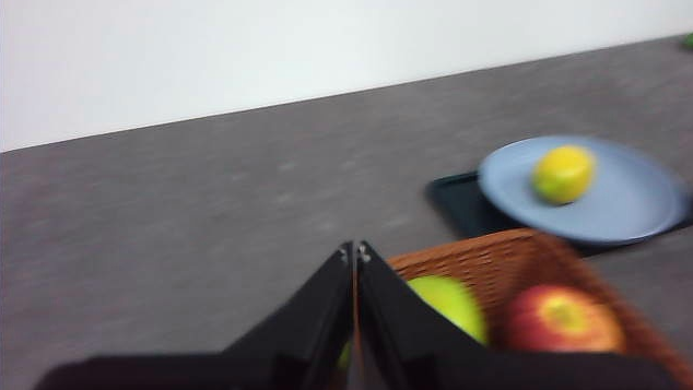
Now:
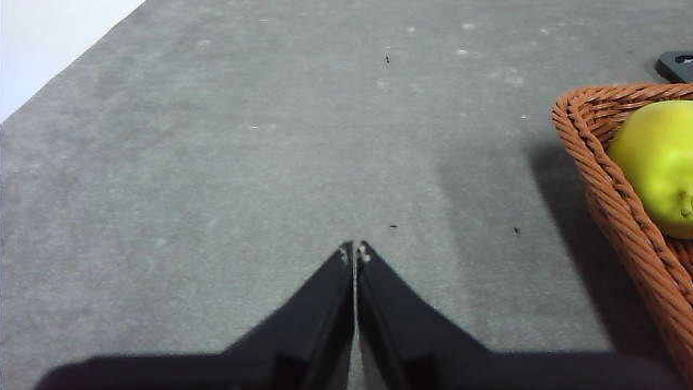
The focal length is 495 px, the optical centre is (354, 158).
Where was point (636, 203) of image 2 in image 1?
hidden
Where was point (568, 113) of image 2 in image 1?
hidden
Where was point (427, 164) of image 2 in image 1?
hidden
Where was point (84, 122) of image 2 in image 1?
out of view
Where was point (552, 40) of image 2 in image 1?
[352, 175]
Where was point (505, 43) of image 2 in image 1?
[316, 183]
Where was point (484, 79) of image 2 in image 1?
[301, 228]
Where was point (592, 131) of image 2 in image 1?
hidden
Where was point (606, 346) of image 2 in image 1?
out of view
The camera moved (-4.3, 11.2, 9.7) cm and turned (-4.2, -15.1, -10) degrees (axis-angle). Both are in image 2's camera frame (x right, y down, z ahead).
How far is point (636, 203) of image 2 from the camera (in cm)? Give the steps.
Match in image 1: hidden, so can't triangulate
Depth by eye ≈ 21.4 cm
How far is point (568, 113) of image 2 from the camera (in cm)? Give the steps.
Match in image 1: hidden, so can't triangulate
Depth by eye ≈ 28.4 cm
